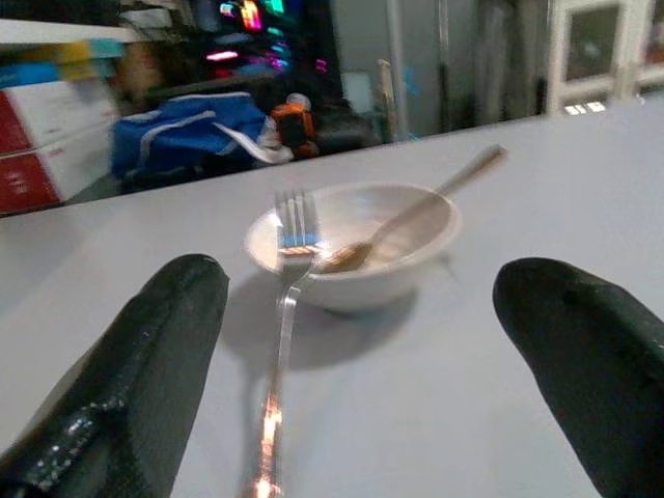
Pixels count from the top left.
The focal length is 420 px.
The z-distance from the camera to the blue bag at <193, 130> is 76.2 centimeters.
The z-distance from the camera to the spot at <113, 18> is 102.5 centimeters.
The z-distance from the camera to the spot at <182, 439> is 7.4 centimeters.
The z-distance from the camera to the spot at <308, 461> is 21.6 centimeters.
